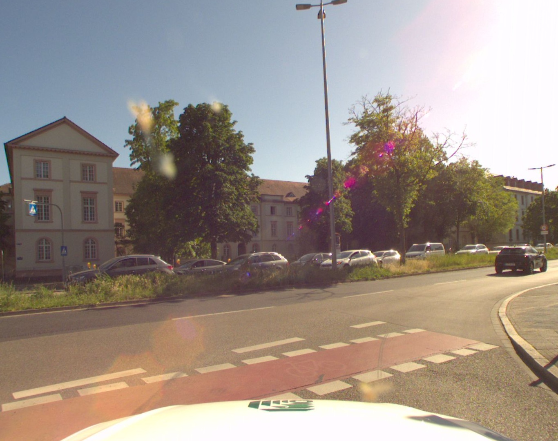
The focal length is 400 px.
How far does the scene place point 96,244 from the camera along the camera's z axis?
40.1 meters

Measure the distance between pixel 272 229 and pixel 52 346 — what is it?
7340 centimetres

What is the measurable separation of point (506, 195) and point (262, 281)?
67.7 metres

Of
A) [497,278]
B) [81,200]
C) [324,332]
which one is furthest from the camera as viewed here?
[81,200]

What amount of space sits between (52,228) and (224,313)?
34819 millimetres

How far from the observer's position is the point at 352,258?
23904 millimetres

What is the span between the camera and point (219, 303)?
12047mm

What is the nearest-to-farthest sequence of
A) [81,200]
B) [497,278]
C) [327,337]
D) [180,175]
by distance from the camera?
[327,337] < [497,278] < [180,175] < [81,200]

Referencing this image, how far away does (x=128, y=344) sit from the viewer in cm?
676

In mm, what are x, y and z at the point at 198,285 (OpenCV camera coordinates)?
(-2955, 2353, 14241)

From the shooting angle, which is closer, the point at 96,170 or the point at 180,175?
the point at 180,175

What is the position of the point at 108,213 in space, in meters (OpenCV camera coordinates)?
(-17.73, -0.64, 40.97)

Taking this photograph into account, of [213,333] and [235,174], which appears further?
[235,174]

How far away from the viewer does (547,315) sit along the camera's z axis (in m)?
8.77

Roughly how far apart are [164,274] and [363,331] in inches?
360

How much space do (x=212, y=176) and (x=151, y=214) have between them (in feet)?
37.0

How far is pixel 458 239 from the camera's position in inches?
2458

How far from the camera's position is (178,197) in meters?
36.7

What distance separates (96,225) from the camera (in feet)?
132

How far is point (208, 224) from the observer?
3549 cm

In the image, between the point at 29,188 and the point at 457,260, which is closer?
the point at 457,260

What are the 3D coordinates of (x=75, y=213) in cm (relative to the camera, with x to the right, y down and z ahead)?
(-2018, -64, 3920)

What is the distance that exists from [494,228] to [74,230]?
224 ft
